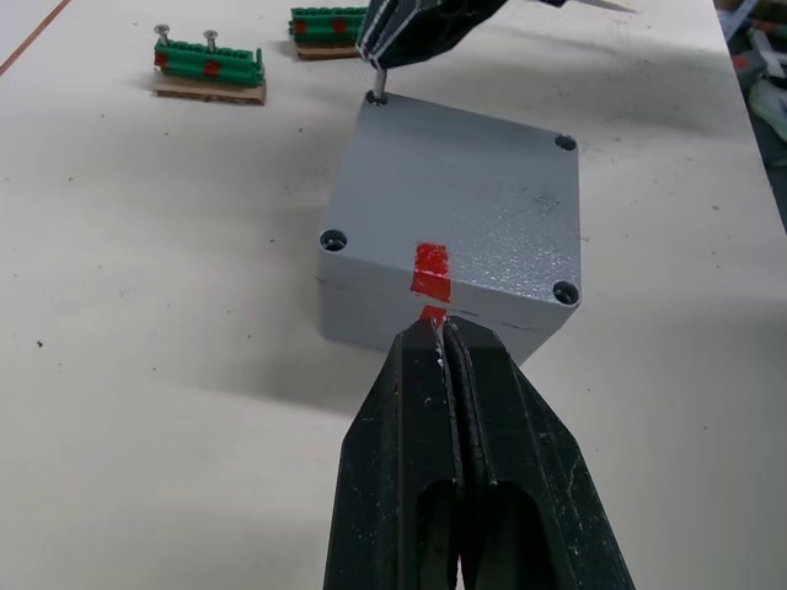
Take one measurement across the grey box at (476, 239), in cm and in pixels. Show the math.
Physical size ≈ 7.4 cm
Endpoints: (328, 210), (581, 260)
Size in pixels = √((581 - 328)² + (260 - 210)²) = 258 px
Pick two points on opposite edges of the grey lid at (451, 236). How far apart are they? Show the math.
Physical size ≈ 7.4 cm
Endpoints: (327, 208), (581, 266)
Size in pixels = √((581 - 327)² + (266 - 208)²) = 261 px
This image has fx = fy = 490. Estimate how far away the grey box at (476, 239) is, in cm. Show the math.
Depth = focal length × physical size / size in pixels = 490 × 7.4 / 258 = 14.1 cm
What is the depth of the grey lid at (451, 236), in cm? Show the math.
Depth = focal length × physical size / size in pixels = 490 × 7.4 / 261 = 13.9 cm
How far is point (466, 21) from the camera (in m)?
0.14
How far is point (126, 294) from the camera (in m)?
0.17
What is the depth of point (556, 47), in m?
0.29
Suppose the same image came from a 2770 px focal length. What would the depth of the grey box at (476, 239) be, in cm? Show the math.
Depth = focal length × physical size / size in pixels = 2770 × 7.4 / 258 = 79.4 cm
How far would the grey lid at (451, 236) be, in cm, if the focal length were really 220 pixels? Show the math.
Depth = focal length × physical size / size in pixels = 220 × 7.4 / 261 = 6.2 cm
